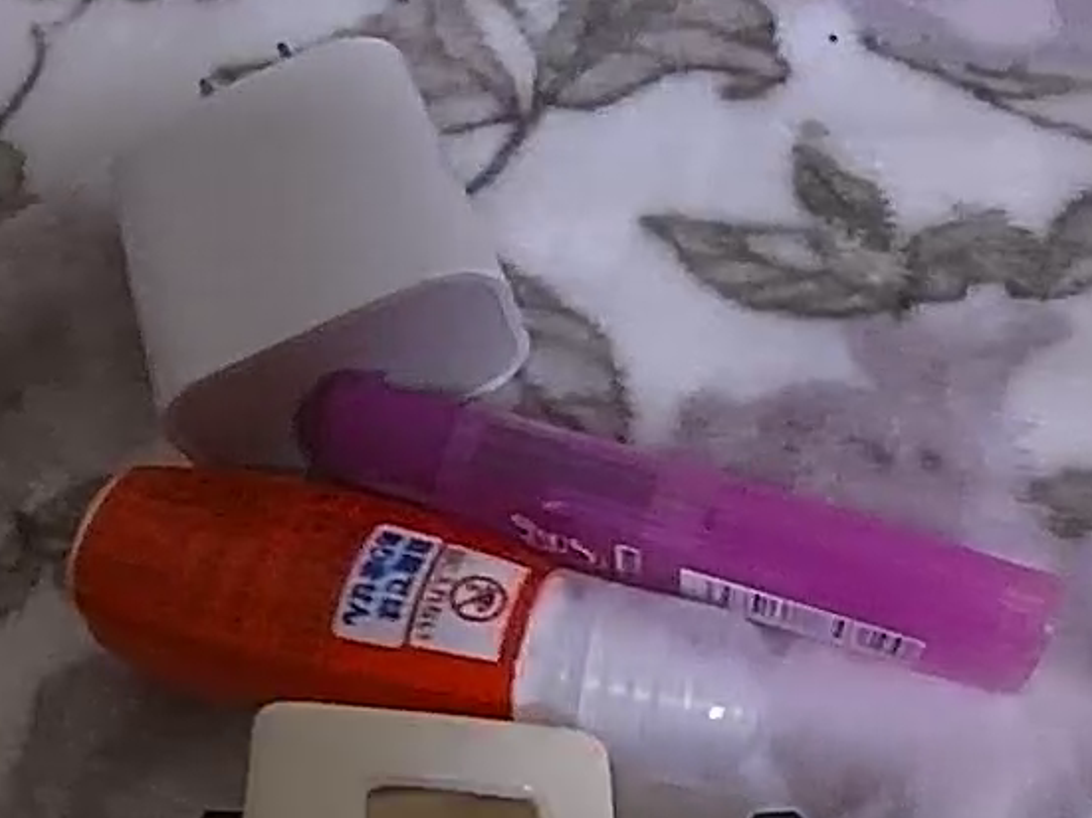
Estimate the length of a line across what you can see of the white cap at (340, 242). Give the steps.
Actual size ≈ 4.1 cm
Opposite edges: (139, 324), (466, 192)
Apparent size = √((466 − 139)² + (324 − 192)²) = 353 px
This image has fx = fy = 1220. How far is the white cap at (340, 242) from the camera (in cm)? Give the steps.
Depth = focal length × actual size / apparent size = 1220 × 4.1 / 353 = 14.2 cm
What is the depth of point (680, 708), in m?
0.12
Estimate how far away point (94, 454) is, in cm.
15.9
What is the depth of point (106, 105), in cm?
18.4
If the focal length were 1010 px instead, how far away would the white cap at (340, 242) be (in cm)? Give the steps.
Depth = focal length × actual size / apparent size = 1010 × 4.1 / 353 = 11.7 cm
